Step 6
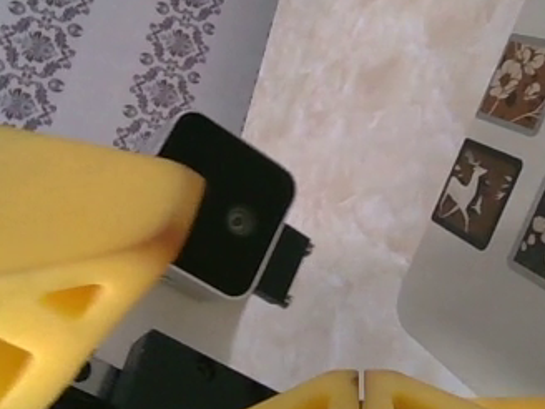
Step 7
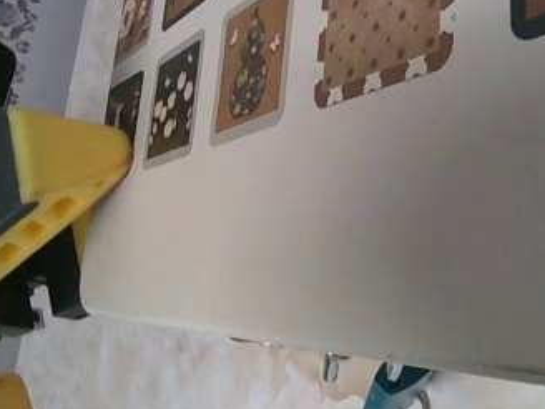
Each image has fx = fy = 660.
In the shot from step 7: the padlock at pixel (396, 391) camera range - 20.0 centimeters
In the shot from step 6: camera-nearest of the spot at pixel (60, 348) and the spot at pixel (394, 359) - the spot at pixel (60, 348)
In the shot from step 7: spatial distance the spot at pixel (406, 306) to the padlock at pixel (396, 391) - 10.8 centimeters
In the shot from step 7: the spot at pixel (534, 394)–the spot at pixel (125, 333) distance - 31.8 centimeters
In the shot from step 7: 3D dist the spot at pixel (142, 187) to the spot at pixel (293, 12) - 9.1 centimeters
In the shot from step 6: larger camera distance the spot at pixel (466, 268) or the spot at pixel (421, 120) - the spot at pixel (421, 120)
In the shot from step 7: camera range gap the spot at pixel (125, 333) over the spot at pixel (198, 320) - 27.8 centimeters
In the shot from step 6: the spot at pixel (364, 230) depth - 46.2 centimeters
